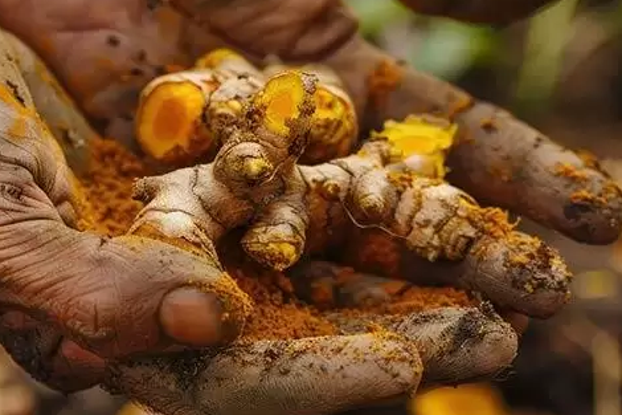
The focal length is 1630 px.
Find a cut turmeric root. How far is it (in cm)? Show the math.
Pixel: (309, 194)
Opposite edges: (138, 122), (567, 269)
Size in pixels = √((567 − 138)² + (269 − 122)²) = 453 px
Physical size ≈ 11.0 cm
Depth = focal length × physical size ÷ size in pixels = 1630 × 11.0 ÷ 453 = 39.6 cm
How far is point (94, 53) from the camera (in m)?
0.46
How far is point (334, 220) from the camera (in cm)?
40.7
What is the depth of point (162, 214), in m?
0.37
